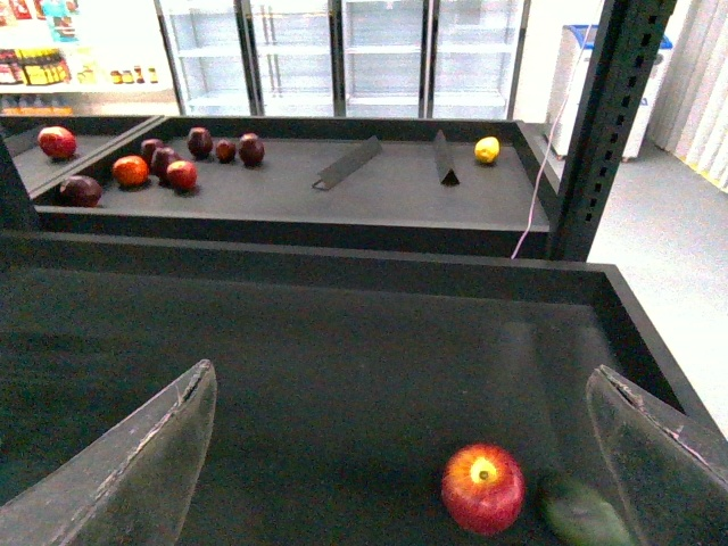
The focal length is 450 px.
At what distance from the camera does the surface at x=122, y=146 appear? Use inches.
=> Approximately 52.0 in.
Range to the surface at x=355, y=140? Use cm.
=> Roughly 150.7 cm from the viewpoint.
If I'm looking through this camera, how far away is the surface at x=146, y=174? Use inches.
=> I'd say 49.2 in.
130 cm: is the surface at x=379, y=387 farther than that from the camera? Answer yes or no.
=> No.
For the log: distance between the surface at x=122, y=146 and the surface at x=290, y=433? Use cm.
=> Around 113.9 cm, point to point.
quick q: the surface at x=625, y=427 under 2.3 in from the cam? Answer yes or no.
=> No.
